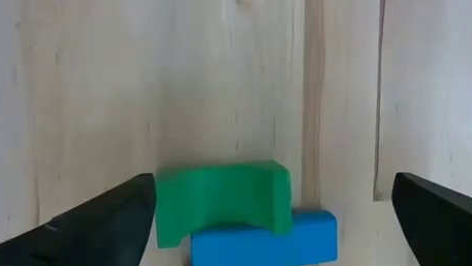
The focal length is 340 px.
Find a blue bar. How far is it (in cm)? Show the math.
Location: (264, 239)
Opposite edges: (190, 253), (337, 233)
Span in pixels = √((337 − 190)² + (253 − 233)²) = 148 px
Actual span ≈ 7.5 cm
Distance from the camera = focal length × actual span ÷ span in pixels = 340 × 7.5 ÷ 148 = 17.2 cm
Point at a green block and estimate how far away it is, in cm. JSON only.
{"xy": [222, 203], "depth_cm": 16.6}
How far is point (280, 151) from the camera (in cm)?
18.0
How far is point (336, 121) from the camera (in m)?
0.184
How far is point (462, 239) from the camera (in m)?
0.078
